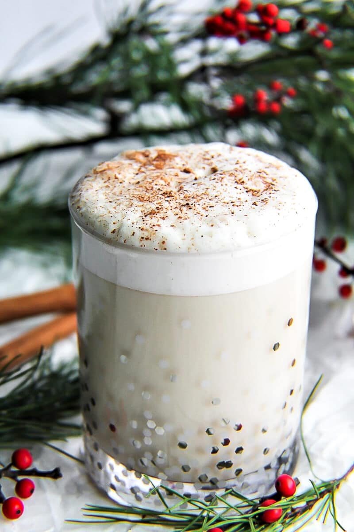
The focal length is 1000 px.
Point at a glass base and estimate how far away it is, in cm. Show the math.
Location: (141, 485)
Edges: (93, 479), (292, 471)
Span in the image = √((292 - 93)² + (479 - 471)²) = 199 px
Physical span ≈ 7.0 cm
Distance from the camera = focal length · physical span / span in the image = 1000 · 7.0 / 199 = 35.2 cm
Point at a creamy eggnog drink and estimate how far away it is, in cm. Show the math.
Location: (192, 318)
Edges: (173, 502), (197, 145)
Span in the image = √((197 - 173)² + (502 - 145)²) = 358 px
Physical span ≈ 11.7 cm
Distance from the camera = focal length · physical span / span in the image = 1000 · 11.7 / 358 = 32.7 cm
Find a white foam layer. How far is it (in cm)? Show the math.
Location: (193, 200)
Edges: (70, 200), (314, 197)
Span in the image = √((314 - 70)² + (200 - 197)²) = 244 px
Physical span ≈ 7.9 cm
Distance from the camera = focal length · physical span / span in the image = 1000 · 7.9 / 244 = 32.4 cm
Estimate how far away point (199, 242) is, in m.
0.304
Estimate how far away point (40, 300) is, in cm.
46.8
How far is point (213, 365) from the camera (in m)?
0.320
